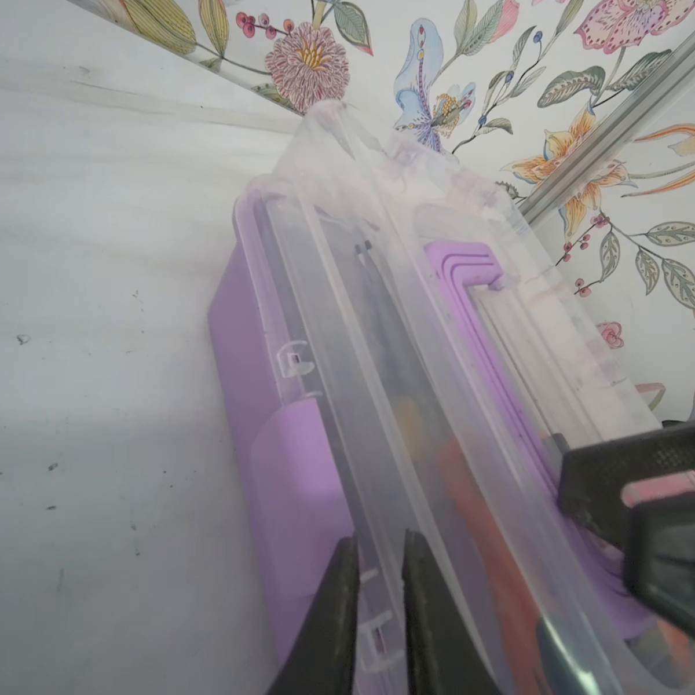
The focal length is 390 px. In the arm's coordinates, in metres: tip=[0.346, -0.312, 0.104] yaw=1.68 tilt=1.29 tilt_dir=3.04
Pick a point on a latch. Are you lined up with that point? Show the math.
Latch: pixel (297, 475)
Going straight down, the gripper lands at: (236, 627)
Error right in the image ~ -0.014 m, ignoring height (the point only appears right of the landing spot because of the viewpoint)
Error up in the image ~ 0.026 m
Image right, in the arm's axes = (cos(yaw), sin(yaw)) = (cos(1.68), sin(1.68)) = (-0.109, 0.994)
Image up, in the arm's axes = (-sin(yaw), cos(yaw)) = (-0.994, -0.109)
Move = error right * image right + error up * image up = -0.014 * (-0.109, 0.994) + 0.026 * (-0.994, -0.109) = (-0.024, -0.017) m
New position = tip + move = (0.346, -0.312) + (-0.024, -0.017) = (0.322, -0.329) m
Distance to move = sqrt((-0.024)**2 + (-0.017)**2) = 0.029 m
Lined up (within 0.02 m)? 0.029 >= 0.02, so no
